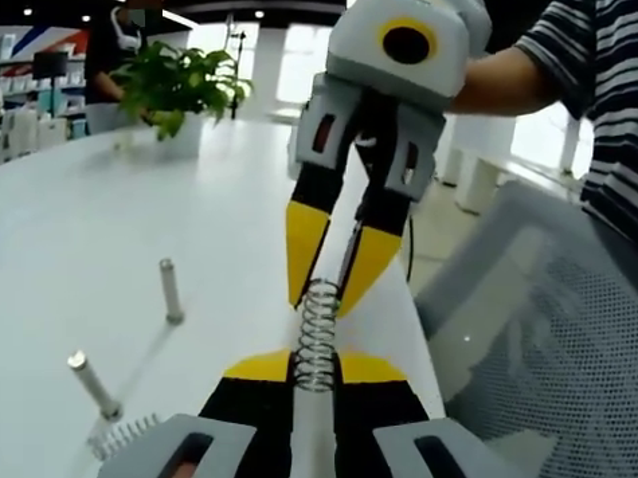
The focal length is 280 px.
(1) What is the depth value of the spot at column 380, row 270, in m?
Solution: 0.134 metres.
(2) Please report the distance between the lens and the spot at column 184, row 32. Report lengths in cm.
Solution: 379.8 centimetres.
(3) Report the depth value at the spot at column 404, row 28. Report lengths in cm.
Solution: 10.1 centimetres.
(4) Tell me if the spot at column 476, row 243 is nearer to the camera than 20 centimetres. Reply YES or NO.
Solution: NO.
